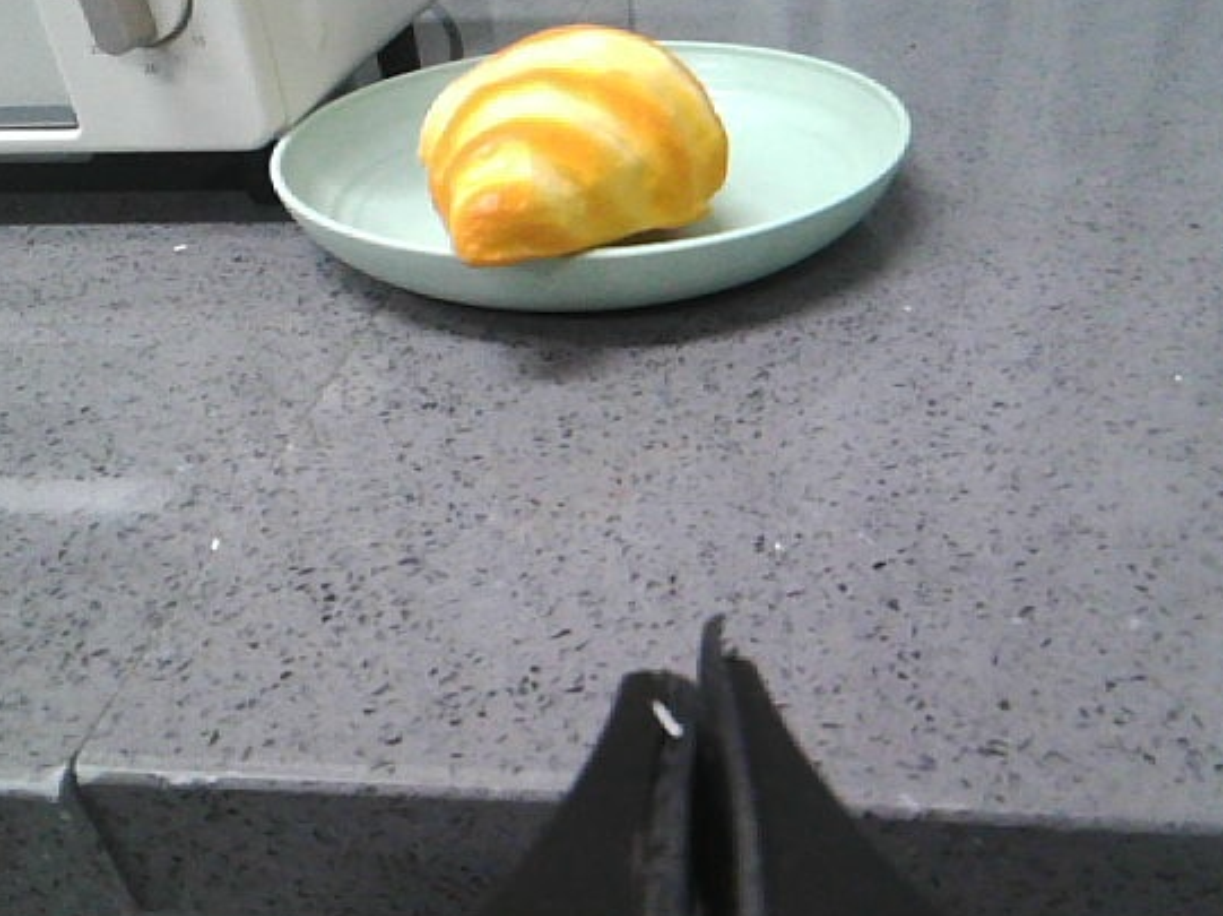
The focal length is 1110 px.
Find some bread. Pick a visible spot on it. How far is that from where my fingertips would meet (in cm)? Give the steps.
Where the fingertips would meet: pixel (699, 754), depth ≈ 11.7 cm
Bread: pixel (570, 141), depth ≈ 26.3 cm
Ahead = object depth - fingertip depth = 26.3 - 11.7 = 14.6 cm
Right of the fingertips ≈ -2.7 cm
Down from the fingertips ≈ -10.4 cm
Distance = √(ahead² + right² + down²) = √(14.6² + (-2.7)² + (-10.4)²) = 18.1 cm
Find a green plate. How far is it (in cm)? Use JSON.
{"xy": [826, 148], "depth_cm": 37.9}
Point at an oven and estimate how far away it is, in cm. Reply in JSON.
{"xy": [206, 26], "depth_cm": 32.8}
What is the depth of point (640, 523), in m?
0.23
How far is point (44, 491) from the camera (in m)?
0.25
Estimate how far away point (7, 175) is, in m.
0.39
